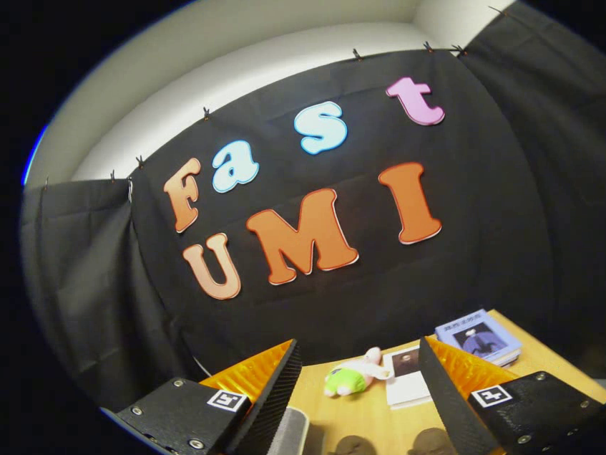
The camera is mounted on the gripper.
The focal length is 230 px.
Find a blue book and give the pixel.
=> x=478, y=338
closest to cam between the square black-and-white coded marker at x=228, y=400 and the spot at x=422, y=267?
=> the square black-and-white coded marker at x=228, y=400
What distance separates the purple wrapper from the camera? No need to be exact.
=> purple wrapper not visible
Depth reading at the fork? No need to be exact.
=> no fork visible
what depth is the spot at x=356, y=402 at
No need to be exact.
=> 46 centimetres
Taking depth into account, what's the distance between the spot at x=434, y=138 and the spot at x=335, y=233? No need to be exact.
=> 55 centimetres
